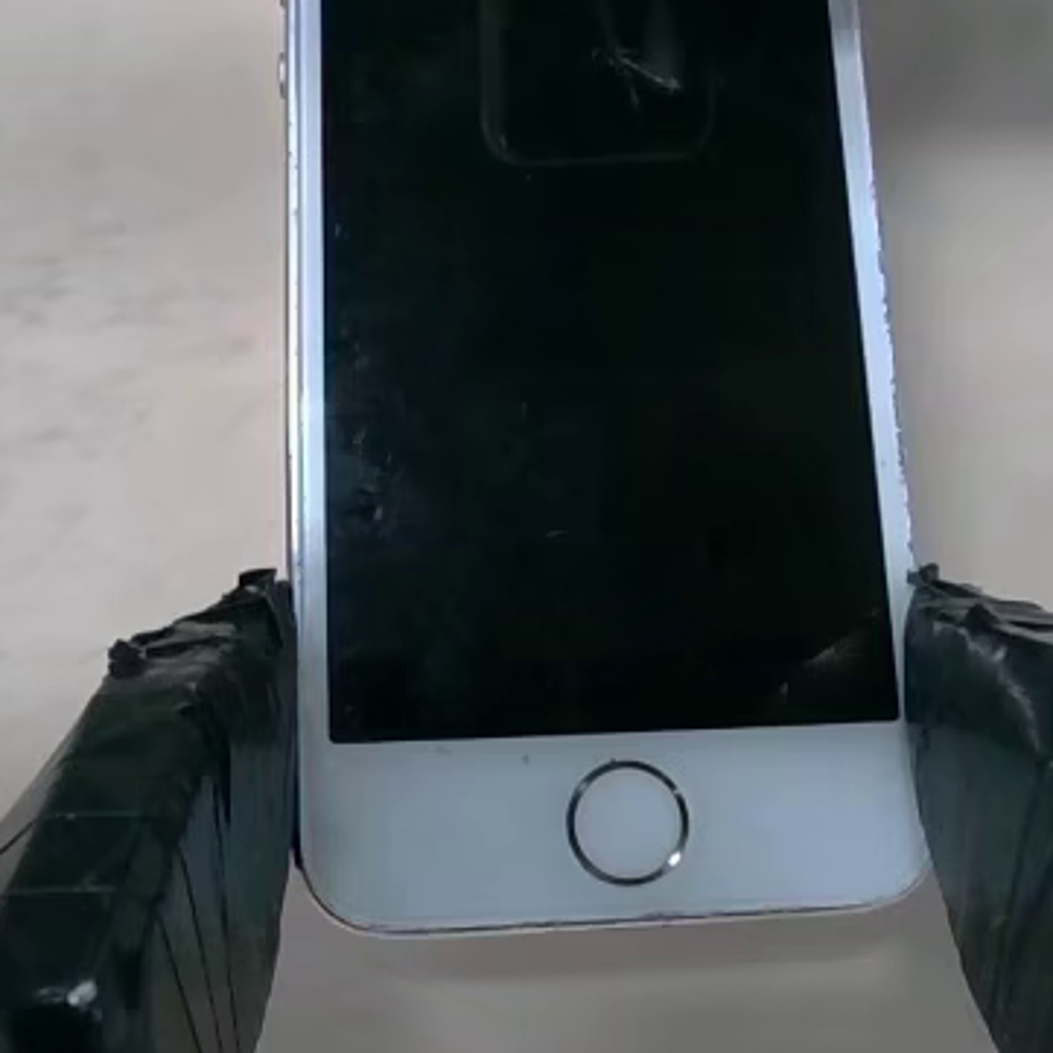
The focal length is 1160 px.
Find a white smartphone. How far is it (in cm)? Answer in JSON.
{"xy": [599, 497], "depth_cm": 10.2}
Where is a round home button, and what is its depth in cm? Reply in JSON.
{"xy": [625, 821], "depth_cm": 9.7}
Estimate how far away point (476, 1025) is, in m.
0.103
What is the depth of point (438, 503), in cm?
10.2
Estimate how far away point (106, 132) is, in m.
0.122
